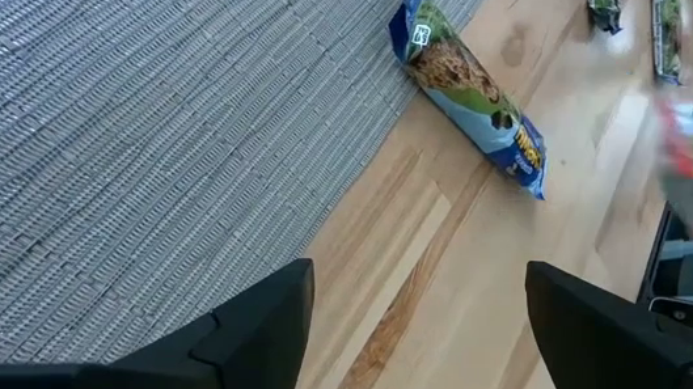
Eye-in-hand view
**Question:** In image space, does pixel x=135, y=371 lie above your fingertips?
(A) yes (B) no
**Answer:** (B) no

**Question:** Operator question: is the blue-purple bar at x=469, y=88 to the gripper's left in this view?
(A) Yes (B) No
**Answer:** (B) No

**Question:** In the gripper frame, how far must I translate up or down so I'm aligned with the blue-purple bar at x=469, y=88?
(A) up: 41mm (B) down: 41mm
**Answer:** (A) up: 41mm

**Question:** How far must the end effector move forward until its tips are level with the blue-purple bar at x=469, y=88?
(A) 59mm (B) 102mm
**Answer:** (B) 102mm

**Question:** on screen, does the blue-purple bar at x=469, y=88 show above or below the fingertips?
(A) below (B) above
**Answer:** (B) above

